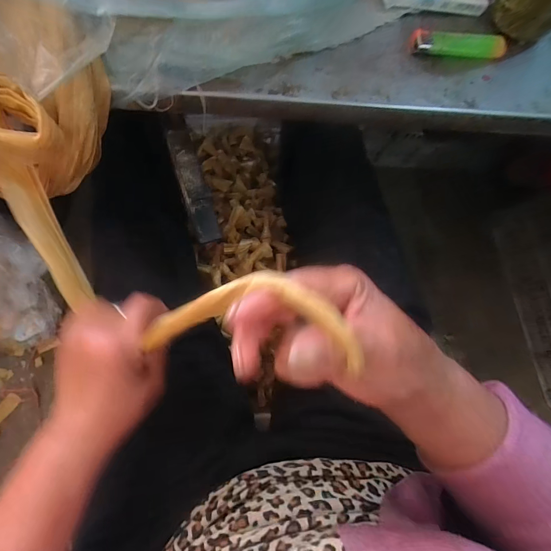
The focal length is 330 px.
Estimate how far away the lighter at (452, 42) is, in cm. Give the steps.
Endpoints: (409, 41), (507, 49)
Physical span ~ 9.5 cm
Apparent span = sqrt((507 - 409)**2 + (49 - 41)**2) = 98 px
Depth = focal length * physical span / apparent span = 330 * 9.5 / 98 = 32.0 cm
